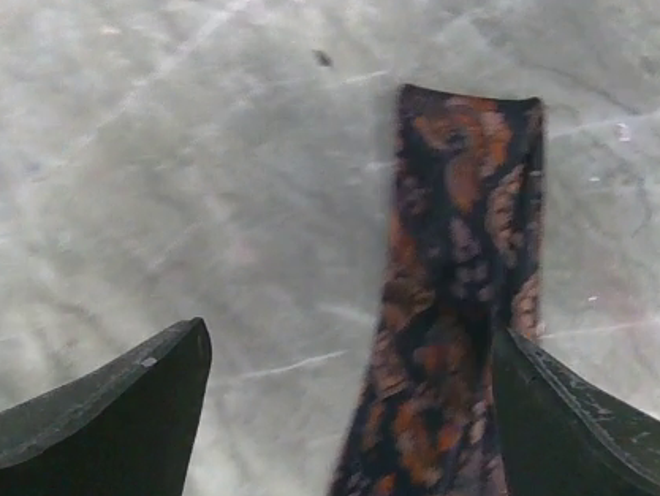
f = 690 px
Tell me the distance from the camera to the spot at <523, 73>. Answer in inches.
6.8 in.

How far is the spot at <179, 298> from the spot at <461, 49> (inches)?
4.2 in.

What's the depth of the spot at <538, 114> in this frame (inches)?
6.5 in.

Where along the depth axis is the spot at <652, 124>, counting from the camera (inches)?
6.5 in.

